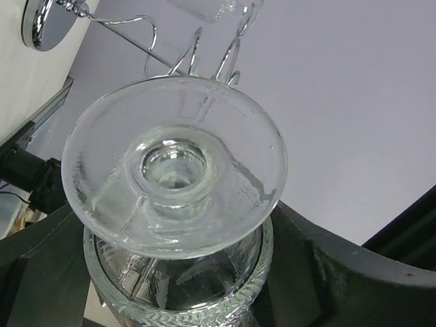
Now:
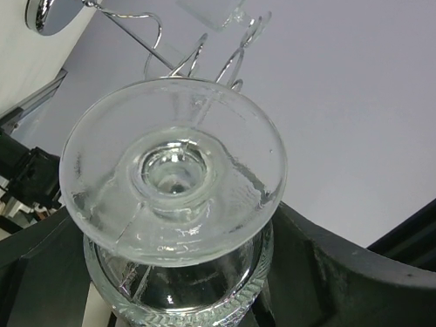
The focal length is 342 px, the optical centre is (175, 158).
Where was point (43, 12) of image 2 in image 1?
[38, 29]
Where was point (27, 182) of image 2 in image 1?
[47, 193]
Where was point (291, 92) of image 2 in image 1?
[297, 72]
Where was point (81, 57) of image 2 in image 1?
[85, 65]
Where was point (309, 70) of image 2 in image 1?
[312, 47]
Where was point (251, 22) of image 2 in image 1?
[244, 9]
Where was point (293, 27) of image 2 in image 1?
[291, 6]
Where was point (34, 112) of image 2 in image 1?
[46, 123]
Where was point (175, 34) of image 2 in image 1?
[173, 29]
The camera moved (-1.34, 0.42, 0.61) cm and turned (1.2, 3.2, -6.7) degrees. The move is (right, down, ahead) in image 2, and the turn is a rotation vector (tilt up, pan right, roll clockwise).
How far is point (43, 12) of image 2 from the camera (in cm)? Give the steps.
In image 1: (38, 29)
Lens distortion: small
Without the rotation = (38, 29) rotated by (-1.2, -3.2, 6.7) degrees = (33, 18)
Shift in x = 33 - 43 = -10 px
Pixels from centre = 33 - 175 = -142 px
Depth = (focal length * move right - pixels from centre * move ahead) / shift = (342 * (-1.34) - (-142) * 0.61) / (-10) = (-458.28 - (-86.62)) / (-10) = -371.66 / (-10) = 37.2 cm
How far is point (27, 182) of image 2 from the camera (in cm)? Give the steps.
In image 1: (47, 193)
Lens distortion: small
Without the rotation = (47, 193) rotated by (-1.2, -3.2, 6.7) degrees = (21, 184)
Shift in x = 21 - 27 = -6 px, too small to triangulate
Estimated depth: about 53.2 cm
